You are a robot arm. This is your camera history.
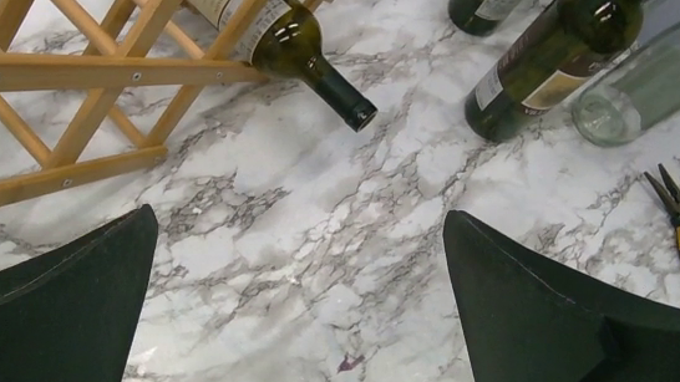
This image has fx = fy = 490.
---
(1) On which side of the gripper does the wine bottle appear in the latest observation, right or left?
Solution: right
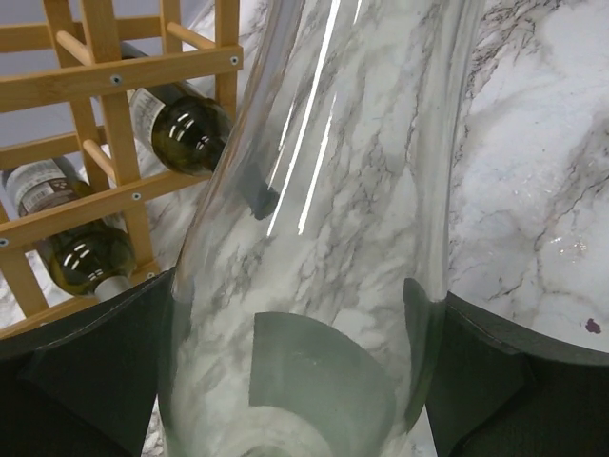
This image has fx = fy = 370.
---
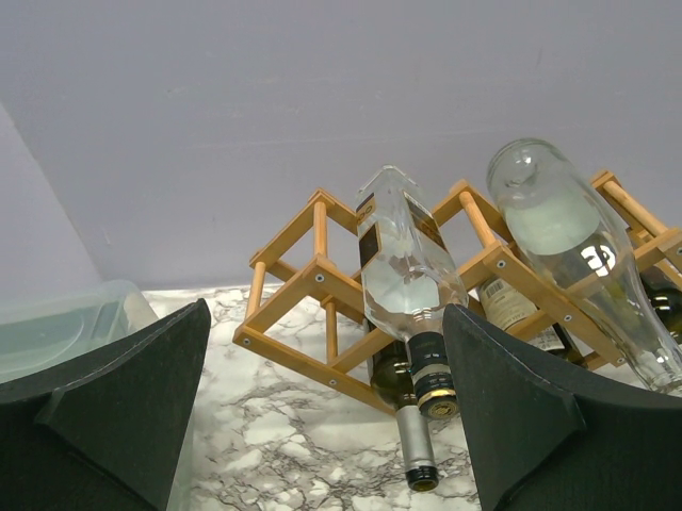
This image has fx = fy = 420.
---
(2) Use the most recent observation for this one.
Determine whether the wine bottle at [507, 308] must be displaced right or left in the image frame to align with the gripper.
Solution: left
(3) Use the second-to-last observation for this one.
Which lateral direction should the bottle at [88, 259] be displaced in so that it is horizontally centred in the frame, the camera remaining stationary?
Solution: right
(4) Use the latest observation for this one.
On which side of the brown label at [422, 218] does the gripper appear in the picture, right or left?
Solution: left
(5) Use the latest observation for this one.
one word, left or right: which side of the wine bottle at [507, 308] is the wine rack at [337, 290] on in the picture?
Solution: left
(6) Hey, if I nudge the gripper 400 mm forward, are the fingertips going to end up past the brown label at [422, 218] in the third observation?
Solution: yes
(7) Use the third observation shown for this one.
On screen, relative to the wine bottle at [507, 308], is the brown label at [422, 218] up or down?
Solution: up
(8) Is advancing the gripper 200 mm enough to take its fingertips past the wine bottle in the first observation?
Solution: no
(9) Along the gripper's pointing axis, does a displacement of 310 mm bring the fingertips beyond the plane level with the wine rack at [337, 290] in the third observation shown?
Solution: yes
